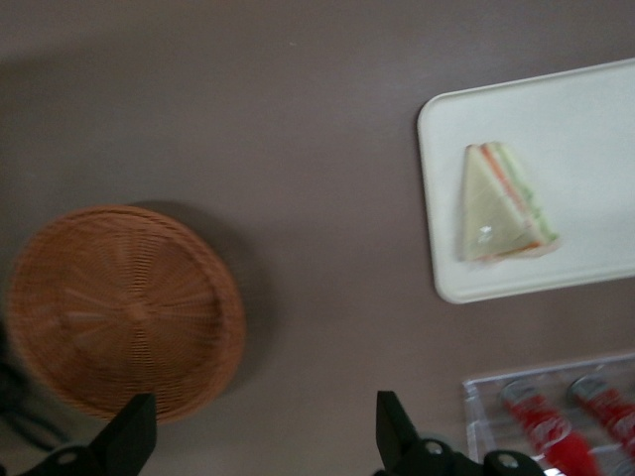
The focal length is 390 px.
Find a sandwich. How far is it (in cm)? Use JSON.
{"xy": [501, 202], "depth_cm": 49.3}
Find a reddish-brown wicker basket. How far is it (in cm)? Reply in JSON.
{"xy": [119, 307], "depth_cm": 51.6}
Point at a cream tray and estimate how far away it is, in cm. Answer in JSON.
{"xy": [585, 129], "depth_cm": 47.5}
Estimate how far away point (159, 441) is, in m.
0.570
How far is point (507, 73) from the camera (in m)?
0.464
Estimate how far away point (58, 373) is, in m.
0.505
